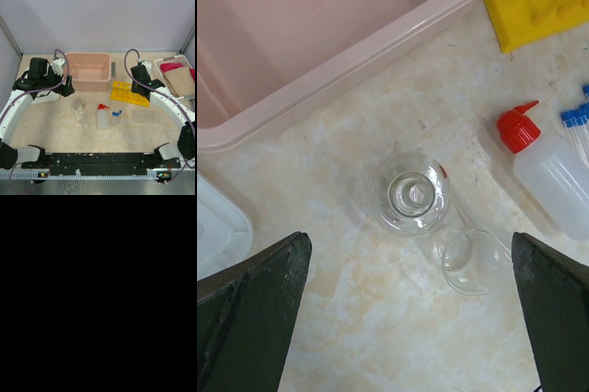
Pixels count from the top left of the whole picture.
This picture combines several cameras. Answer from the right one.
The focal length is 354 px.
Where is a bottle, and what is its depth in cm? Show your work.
Location: (559, 184)
Edge pixels: (529, 191), (576, 155)
Span in pixels = sqrt((576 - 529)^2 + (191 - 155)^2) = 59 px
Real span: about 5.5 cm
Depth = focal length * real span / span in pixels = 354 * 5.5 / 59 = 33.0 cm
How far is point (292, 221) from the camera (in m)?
0.348
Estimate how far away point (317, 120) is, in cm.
35.0
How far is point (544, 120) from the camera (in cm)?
38.9
